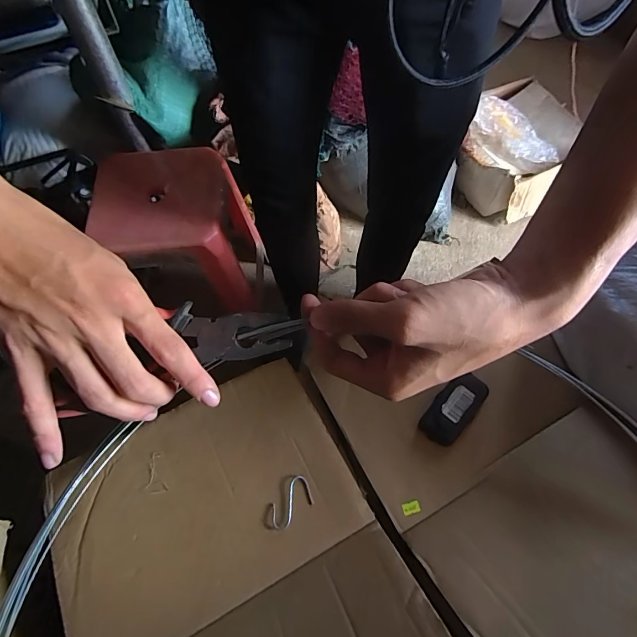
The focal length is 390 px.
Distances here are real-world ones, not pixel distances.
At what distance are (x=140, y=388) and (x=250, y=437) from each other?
0.321m

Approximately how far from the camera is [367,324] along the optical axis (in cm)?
22.8

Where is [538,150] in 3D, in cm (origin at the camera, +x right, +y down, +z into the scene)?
(67.2, -51.3, 119.5)

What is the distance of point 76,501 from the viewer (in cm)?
48.5

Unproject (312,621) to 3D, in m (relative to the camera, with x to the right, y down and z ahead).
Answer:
(-0.006, 0.323, 0.418)

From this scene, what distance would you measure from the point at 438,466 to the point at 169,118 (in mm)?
898

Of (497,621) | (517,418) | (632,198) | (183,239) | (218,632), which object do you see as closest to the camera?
(632,198)

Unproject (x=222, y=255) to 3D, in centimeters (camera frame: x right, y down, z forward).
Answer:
(-18.9, -12.3, 76.7)

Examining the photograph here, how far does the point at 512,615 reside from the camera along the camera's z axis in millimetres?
365

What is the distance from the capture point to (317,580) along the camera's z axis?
1.477 ft

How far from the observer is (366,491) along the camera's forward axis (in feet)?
1.647

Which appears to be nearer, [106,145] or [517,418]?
[517,418]

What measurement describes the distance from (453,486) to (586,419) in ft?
0.691

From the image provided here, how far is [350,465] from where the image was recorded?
51.7cm

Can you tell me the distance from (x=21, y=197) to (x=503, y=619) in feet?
1.665

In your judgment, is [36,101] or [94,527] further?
[36,101]

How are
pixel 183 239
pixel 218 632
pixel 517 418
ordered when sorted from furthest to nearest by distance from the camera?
pixel 183 239 > pixel 517 418 > pixel 218 632

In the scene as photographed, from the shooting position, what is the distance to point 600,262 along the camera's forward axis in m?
0.210

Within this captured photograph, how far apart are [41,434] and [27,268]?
0.334ft

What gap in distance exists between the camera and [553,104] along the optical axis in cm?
127.1

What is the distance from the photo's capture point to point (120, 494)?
509mm

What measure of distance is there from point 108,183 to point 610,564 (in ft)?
3.208

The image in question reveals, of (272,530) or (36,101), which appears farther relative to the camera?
(36,101)
